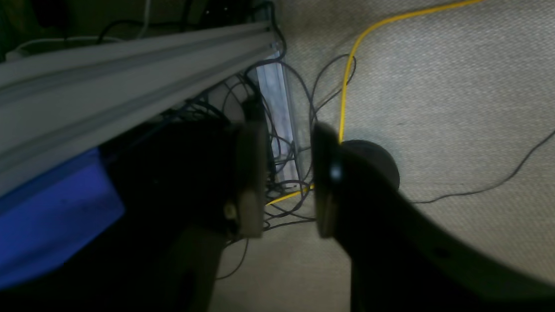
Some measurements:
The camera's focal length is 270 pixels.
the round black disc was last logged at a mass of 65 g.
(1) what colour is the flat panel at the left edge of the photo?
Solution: it's bright blue.
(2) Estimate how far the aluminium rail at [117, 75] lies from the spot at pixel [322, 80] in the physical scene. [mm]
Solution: Roughly 484 millimetres.
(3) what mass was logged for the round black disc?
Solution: 65 g
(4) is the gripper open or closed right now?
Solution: open, with a gap between the fingers
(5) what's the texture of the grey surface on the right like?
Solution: a fine, woven, fabric-like texture
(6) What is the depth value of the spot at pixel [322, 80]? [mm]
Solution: Roughly 619 millimetres.
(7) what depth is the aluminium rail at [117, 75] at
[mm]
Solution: Roughly 204 millimetres.
